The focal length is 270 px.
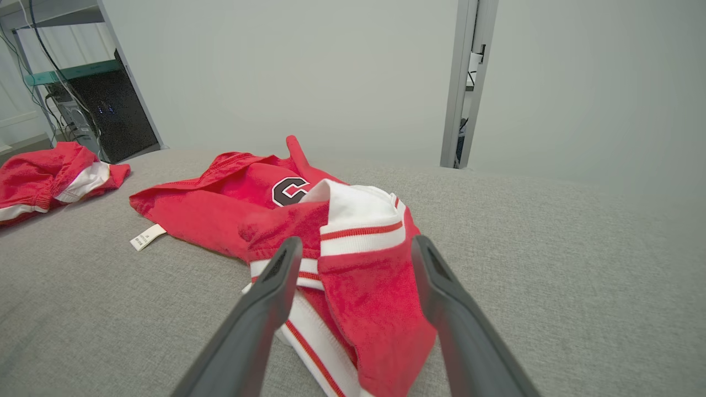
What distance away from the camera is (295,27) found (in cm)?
60.0

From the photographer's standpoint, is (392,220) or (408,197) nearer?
(392,220)

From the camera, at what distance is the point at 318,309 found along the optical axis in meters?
0.149

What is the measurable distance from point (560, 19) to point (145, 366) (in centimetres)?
69.4

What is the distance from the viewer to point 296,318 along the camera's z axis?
0.152m

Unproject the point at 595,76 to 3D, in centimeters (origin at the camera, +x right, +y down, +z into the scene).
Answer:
(43.9, -21.6, 46.9)

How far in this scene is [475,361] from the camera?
0.062 m

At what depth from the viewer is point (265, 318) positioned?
0.071m

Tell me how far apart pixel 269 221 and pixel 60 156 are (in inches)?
16.94

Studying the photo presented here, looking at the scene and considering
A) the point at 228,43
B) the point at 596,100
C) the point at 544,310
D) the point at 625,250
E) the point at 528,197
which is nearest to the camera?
the point at 544,310

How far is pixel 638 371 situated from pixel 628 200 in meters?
0.250

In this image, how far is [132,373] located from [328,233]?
160mm

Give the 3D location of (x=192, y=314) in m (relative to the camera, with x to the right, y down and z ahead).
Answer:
(-0.115, 0.085, 0.197)

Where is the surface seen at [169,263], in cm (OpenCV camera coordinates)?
(-16.2, 5.9, 24.2)

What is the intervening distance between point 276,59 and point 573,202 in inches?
25.58

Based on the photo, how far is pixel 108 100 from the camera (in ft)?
4.117

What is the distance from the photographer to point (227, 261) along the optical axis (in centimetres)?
23.8

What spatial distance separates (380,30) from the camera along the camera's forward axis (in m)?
0.548

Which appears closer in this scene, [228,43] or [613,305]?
[613,305]

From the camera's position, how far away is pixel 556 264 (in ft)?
0.723

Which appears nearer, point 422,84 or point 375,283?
point 375,283

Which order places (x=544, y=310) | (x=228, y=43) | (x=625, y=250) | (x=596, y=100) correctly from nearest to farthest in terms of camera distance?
(x=544, y=310) → (x=625, y=250) → (x=596, y=100) → (x=228, y=43)

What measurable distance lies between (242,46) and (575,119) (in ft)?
2.459
